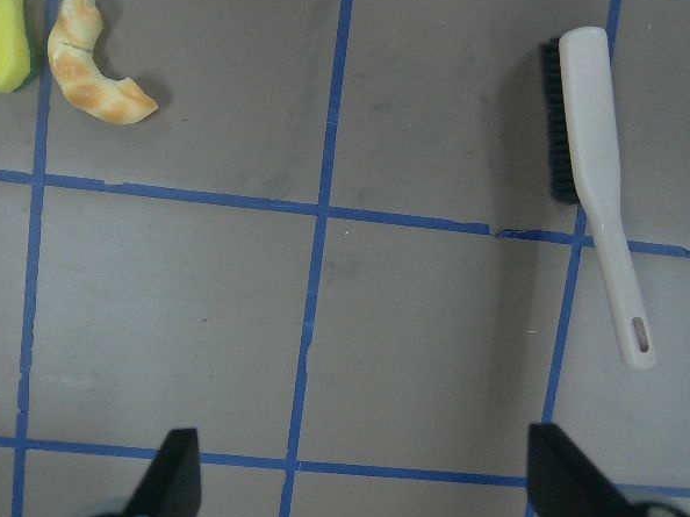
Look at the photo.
Tell me whether the bread sits left of the fingers.

yes

How much higher or lower than the tool line is the bread, as seen by the wrist camera (inches)?

up: 6.8 inches

How much further along its pointing direction must the tool tip go to reach the level of the bread (inches)?

about 11.6 inches

